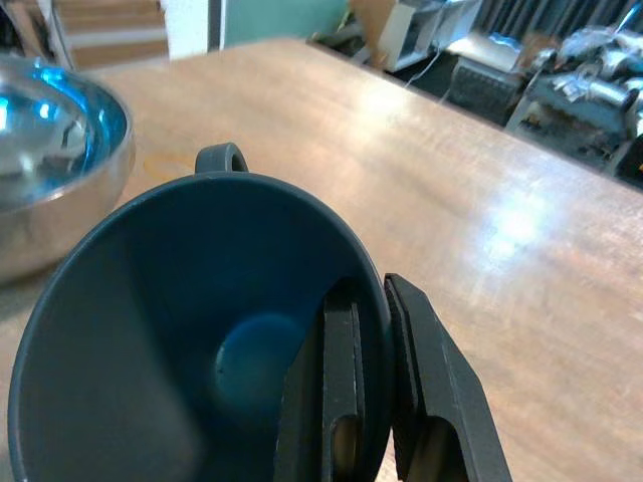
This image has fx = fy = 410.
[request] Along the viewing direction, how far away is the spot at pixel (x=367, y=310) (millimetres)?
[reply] about 85 mm
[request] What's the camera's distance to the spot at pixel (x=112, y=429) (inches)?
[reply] about 4.2 in
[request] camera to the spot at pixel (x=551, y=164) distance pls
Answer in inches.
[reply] about 18.8 in
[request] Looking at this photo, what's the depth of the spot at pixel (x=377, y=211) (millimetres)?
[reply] about 338 mm
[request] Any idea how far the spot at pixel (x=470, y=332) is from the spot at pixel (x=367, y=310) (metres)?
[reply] about 0.198 m
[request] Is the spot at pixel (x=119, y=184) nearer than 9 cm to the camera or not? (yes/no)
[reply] no
